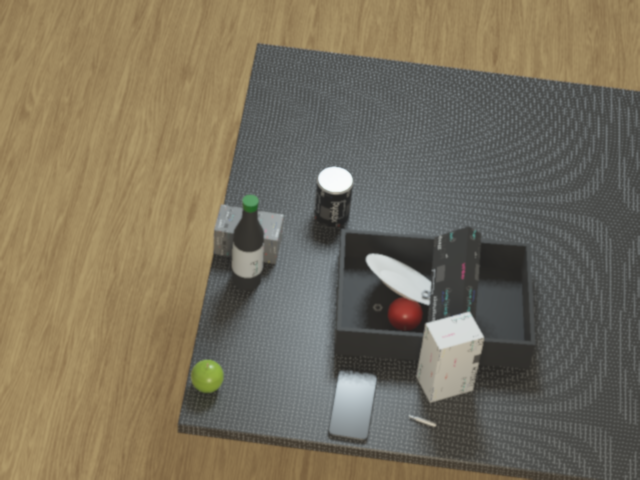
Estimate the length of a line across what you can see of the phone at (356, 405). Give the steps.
True span ≈ 7.3 cm
Opposite edges: (333, 402), (372, 408)
Apparent span = sqrt((372 - 333)^2 + (408 - 402)^2) = 39 px
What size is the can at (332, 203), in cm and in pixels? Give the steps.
True span ≈ 12.4 cm
Opposite edges: (330, 227), (336, 168)
Apparent span = sqrt((336 - 330)^2 + (227 - 168)^2) = 59 px
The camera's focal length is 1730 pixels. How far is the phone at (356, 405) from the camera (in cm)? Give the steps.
Distance = focal length * true span / apparent span = 1730 * 7.3 / 39 = 323.8 cm
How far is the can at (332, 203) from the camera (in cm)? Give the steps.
Distance = focal length * true span / apparent span = 1730 * 12.4 / 59 = 363.6 cm
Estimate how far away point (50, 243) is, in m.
4.68
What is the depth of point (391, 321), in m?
3.38
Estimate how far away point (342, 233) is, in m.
3.47
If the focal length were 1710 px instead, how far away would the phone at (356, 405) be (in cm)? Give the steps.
Distance = focal length * true span / apparent span = 1710 * 7.3 / 39 = 320.1 cm
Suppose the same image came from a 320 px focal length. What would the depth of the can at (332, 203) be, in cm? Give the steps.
Distance = focal length * true span / apparent span = 320 * 12.4 / 59 = 67.3 cm
